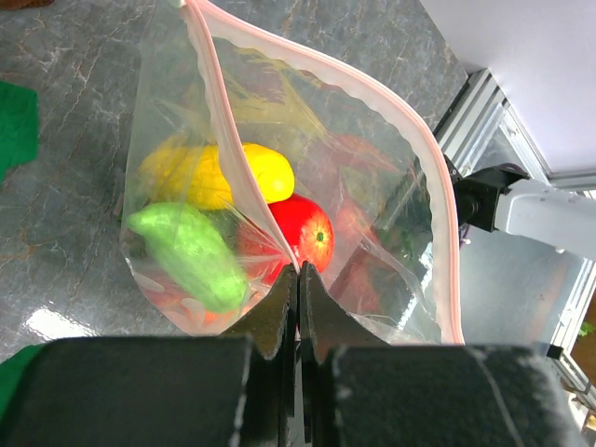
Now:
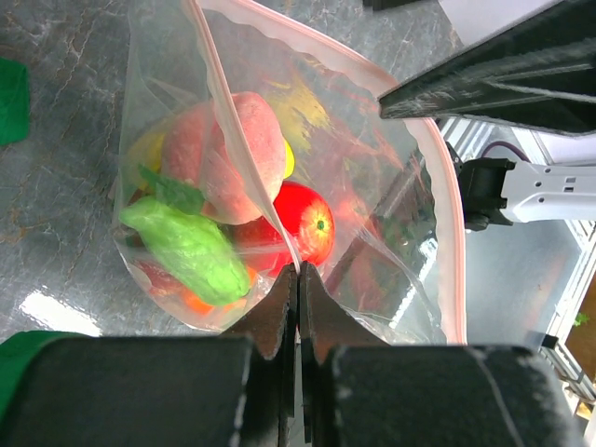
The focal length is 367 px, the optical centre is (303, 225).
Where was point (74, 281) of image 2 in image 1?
[79, 297]
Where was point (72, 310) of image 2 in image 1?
[77, 325]
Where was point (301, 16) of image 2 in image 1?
[297, 36]
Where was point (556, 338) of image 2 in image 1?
[561, 348]
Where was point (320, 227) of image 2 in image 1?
[320, 239]
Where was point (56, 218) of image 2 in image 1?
[63, 235]
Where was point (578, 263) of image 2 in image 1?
[581, 272]
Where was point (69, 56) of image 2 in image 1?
[76, 81]
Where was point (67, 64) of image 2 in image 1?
[74, 88]
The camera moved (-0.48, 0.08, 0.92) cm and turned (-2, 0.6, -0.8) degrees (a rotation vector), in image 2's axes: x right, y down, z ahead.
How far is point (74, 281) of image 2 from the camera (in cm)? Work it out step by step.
In image 1: (79, 297)
Lens distortion: small
Corrected for the turn = (79, 297) rotated by (2, -0.6, 0.8) degrees = (74, 281)
Parallax in x = 74 − 74 = 0 px, too small to triangulate
Depth ≈ 34.9 cm
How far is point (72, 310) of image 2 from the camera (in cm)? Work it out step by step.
In image 1: (77, 325)
Lens distortion: small
Corrected for the turn = (77, 325) rotated by (2, -0.6, 0.8) degrees = (72, 309)
Parallax in y = 309 − 310 = -1 px, too small to triangulate
Depth ≈ 34.9 cm
